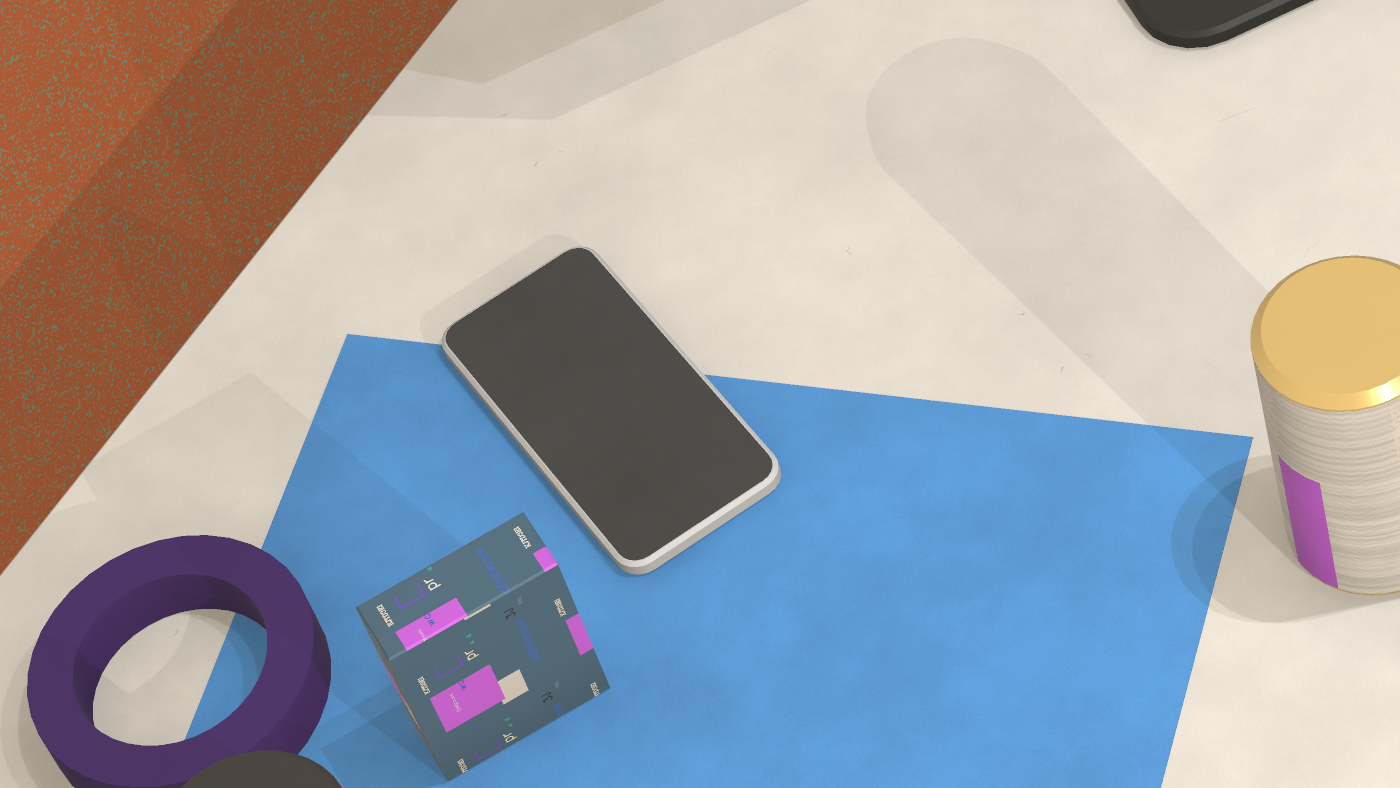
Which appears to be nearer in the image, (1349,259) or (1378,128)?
(1349,259)

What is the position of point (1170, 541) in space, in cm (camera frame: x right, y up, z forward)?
(17.2, -5.4, 163.5)

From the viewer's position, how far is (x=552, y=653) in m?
1.618

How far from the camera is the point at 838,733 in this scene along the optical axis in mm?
1617

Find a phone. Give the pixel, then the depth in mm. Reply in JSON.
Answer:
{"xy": [611, 410], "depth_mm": 1716}

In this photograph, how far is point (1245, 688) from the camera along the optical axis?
5.223ft

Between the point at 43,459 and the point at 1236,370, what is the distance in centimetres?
58.1

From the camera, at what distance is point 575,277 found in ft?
5.769

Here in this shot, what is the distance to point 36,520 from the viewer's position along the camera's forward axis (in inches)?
78.40

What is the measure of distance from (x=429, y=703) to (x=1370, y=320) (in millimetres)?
362

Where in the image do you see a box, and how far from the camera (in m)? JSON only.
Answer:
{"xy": [484, 646], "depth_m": 1.596}

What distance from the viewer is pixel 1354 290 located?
5.029ft

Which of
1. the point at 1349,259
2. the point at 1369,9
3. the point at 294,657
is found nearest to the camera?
the point at 1349,259

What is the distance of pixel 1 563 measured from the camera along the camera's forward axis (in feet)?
6.498

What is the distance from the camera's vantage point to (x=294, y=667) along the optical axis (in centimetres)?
165.6

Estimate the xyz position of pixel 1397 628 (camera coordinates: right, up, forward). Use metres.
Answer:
(0.249, -0.084, 1.593)

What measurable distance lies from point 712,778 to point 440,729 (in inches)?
3.94

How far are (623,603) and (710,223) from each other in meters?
0.180
